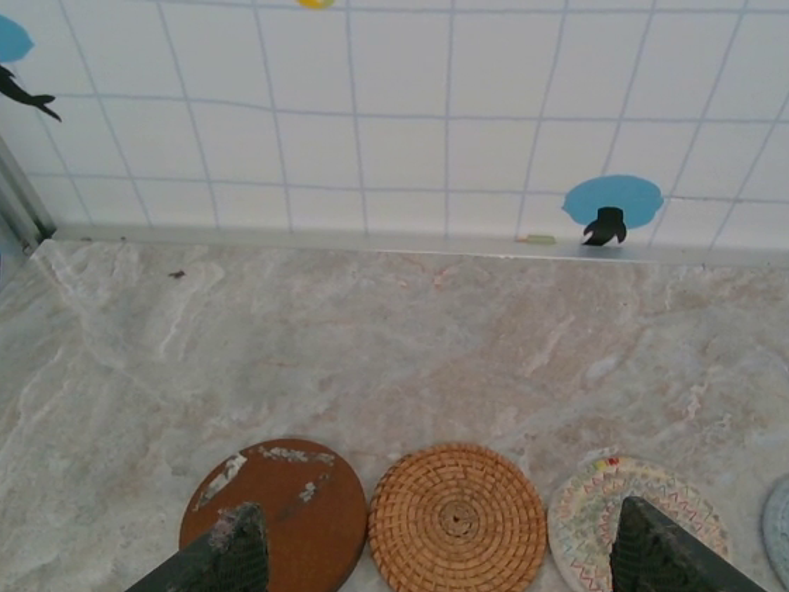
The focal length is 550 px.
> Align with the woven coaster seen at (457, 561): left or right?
right
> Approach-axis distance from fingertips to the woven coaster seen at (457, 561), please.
about 15.2 cm
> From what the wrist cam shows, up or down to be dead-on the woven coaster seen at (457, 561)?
down
